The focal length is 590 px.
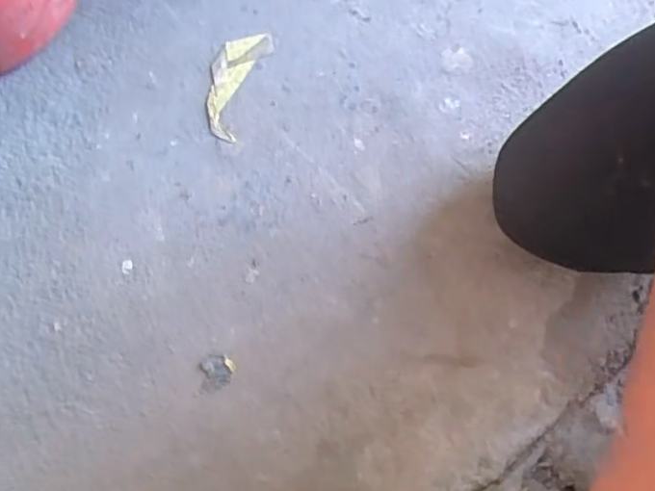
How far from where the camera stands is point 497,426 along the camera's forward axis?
56.7cm

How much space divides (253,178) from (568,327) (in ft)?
1.165

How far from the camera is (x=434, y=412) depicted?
56.7 cm

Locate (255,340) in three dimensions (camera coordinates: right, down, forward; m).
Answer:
(-0.070, 0.092, 0.574)

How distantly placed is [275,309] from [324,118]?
218 mm

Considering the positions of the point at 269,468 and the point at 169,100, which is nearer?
the point at 269,468

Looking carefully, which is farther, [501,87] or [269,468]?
[501,87]

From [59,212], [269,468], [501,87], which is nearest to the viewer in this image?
[269,468]

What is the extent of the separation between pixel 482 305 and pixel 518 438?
13.0cm

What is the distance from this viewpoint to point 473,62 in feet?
2.187

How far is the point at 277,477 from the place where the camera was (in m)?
0.539

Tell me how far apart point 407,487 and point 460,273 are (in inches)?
8.39

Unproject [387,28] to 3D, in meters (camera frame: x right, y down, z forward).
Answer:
(0.069, -0.249, 0.677)

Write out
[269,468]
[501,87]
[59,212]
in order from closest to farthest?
[269,468], [59,212], [501,87]

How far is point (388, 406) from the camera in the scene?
22.26 inches

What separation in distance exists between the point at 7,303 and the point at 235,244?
23.1 centimetres

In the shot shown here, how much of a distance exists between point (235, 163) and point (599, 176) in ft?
1.150

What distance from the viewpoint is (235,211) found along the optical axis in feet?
2.008

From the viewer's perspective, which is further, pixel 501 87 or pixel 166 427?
pixel 501 87

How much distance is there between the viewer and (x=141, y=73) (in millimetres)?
648

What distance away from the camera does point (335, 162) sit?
628 mm

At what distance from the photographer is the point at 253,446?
549 mm

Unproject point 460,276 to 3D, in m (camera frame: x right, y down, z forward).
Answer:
(0.136, 0.032, 0.605)
